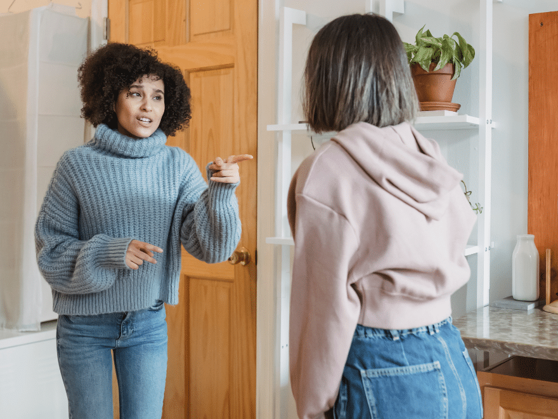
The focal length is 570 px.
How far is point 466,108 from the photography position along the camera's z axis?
6.09 ft

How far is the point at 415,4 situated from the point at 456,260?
121 cm

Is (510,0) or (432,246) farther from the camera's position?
(510,0)

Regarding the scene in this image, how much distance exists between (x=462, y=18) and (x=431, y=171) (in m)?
1.12

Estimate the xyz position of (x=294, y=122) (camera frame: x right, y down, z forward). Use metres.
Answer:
(0.06, -0.31, 2.07)

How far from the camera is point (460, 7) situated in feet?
6.04

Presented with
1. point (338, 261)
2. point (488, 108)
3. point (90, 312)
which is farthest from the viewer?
point (488, 108)

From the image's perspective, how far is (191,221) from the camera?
144cm

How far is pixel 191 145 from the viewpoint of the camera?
230cm

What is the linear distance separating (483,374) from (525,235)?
1.60ft

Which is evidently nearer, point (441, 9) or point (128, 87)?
point (128, 87)

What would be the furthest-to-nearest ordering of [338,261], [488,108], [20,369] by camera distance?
[20,369] → [488,108] → [338,261]

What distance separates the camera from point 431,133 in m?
1.91

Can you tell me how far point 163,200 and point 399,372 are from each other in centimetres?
79

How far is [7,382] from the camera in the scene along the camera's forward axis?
6.76 feet

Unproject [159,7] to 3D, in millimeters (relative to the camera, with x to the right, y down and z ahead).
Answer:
(-496, -836, 2362)

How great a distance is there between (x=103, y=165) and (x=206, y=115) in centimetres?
88

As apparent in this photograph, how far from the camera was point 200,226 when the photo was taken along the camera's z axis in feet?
4.51

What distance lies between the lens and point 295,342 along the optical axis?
38.0 inches

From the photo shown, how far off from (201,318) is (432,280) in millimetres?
1491

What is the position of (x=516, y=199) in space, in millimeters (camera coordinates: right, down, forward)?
(770, -34, 1853)

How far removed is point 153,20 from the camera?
2.39 meters

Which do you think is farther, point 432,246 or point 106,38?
point 106,38
